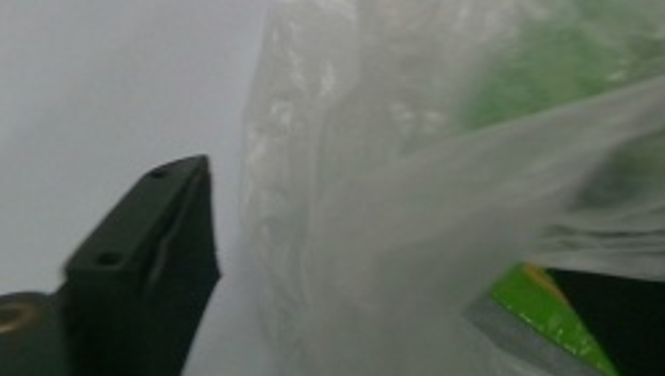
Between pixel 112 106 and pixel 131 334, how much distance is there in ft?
0.317

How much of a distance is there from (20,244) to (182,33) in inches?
2.67

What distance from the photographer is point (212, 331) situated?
0.479 ft

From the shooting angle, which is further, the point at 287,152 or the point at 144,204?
the point at 287,152

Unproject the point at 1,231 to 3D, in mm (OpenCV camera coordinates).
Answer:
(-82, 11, 145)

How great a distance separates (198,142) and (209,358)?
5.4 cm

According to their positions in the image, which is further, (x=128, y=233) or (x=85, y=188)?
(x=85, y=188)

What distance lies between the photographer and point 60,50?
153mm

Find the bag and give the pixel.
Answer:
(569, 147)

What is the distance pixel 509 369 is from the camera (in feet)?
0.380

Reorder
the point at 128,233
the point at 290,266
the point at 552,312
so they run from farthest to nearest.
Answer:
the point at 290,266, the point at 552,312, the point at 128,233

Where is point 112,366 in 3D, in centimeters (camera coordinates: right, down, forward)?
(-2.7, 2.1, 7.1)

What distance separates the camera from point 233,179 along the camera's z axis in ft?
0.488

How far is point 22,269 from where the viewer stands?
14.4cm

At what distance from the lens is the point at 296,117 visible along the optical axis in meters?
0.143

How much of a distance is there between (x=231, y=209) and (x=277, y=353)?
0.120 feet

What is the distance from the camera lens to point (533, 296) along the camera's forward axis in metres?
0.113

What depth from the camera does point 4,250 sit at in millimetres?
144
